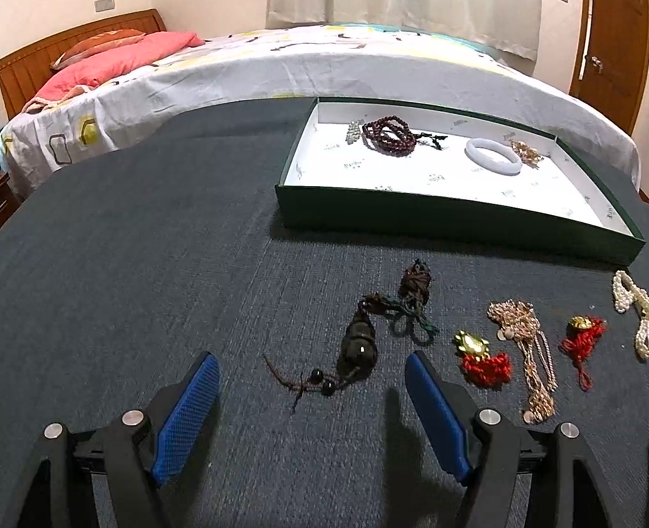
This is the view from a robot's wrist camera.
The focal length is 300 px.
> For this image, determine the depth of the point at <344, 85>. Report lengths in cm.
47.1 cm
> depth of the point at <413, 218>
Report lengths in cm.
18.2 cm
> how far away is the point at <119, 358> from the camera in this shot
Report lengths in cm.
13.5 cm
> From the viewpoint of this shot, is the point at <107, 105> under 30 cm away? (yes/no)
No
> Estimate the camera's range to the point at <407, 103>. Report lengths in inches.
12.2 in
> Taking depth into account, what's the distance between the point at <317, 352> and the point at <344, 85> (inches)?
19.3 in
